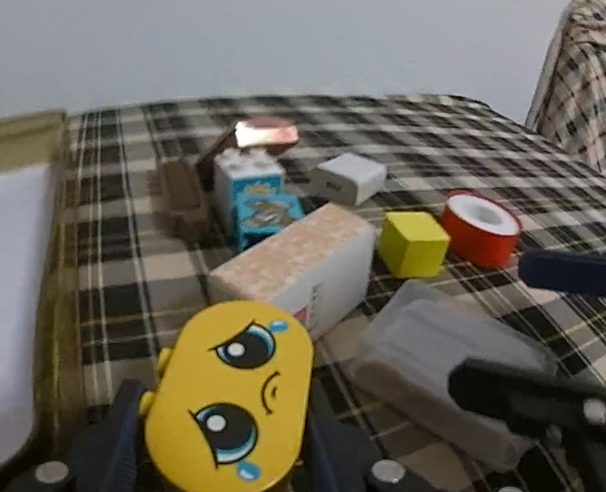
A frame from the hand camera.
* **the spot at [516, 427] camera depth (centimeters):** 9.0
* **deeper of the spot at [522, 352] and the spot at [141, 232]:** spot at [141, 232]
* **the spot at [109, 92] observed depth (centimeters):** 43.4
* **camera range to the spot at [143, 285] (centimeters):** 19.0
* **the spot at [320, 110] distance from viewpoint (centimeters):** 48.6
